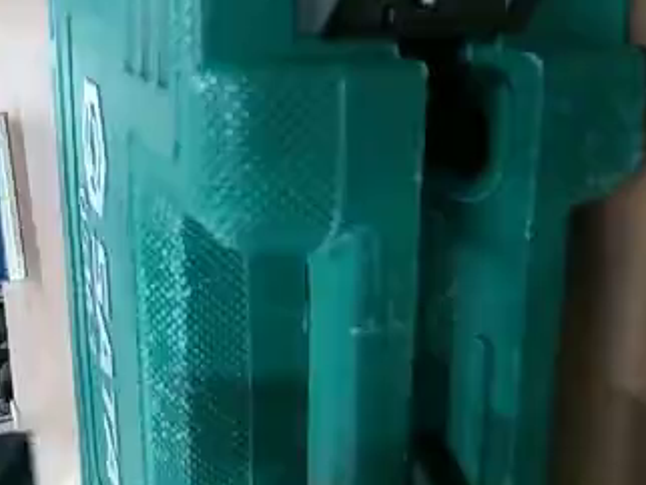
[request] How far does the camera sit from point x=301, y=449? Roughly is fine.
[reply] 0.19 m, roughly.
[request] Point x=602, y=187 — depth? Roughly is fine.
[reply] It's roughly 0.16 m from the lens.
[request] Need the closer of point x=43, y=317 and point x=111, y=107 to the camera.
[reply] The closer one is point x=111, y=107.
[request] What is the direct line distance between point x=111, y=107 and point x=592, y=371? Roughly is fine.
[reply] 0.14 m
